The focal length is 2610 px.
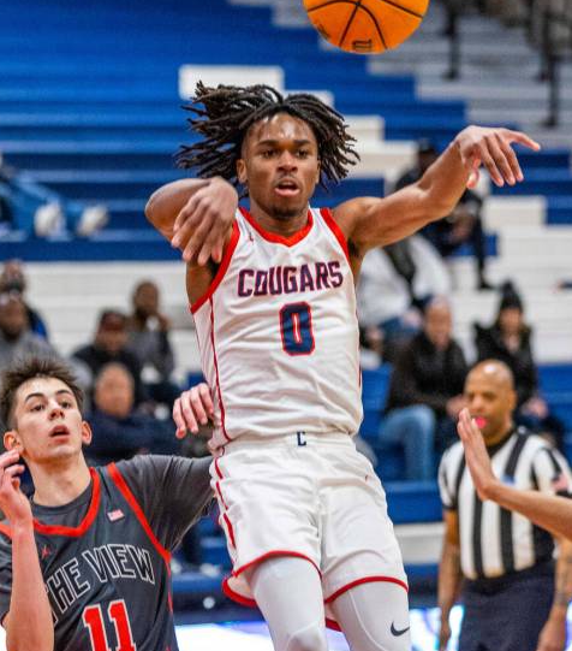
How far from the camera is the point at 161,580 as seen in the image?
785cm

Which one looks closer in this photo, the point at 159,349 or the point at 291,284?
the point at 291,284

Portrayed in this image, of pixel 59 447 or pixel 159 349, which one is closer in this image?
pixel 59 447

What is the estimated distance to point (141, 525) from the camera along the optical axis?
7905 millimetres

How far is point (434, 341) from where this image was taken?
642 inches

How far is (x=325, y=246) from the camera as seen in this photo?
7768 millimetres

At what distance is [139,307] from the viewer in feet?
55.5

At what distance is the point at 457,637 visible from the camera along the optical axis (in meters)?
11.8

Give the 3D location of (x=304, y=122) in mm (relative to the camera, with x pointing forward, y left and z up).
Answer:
(7800, -56, 607)

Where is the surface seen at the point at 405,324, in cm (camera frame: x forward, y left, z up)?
(1783, -82, 1)

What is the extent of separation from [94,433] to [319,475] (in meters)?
6.57

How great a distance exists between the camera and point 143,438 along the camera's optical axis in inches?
551

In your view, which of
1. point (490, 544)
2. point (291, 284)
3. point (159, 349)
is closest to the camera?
point (291, 284)

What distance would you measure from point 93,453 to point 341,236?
6.39m

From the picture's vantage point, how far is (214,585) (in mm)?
12047

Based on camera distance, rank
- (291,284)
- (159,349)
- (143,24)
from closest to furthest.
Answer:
(291,284) < (159,349) < (143,24)

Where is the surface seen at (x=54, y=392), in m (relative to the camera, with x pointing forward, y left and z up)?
(7.89, 0.70, -0.20)

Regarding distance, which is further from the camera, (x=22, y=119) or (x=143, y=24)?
(x=143, y=24)

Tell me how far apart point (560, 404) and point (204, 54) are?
895 centimetres

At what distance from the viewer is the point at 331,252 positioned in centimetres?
777

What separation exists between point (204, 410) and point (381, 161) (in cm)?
1573

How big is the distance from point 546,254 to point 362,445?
7776mm

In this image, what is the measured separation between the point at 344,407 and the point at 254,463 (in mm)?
348
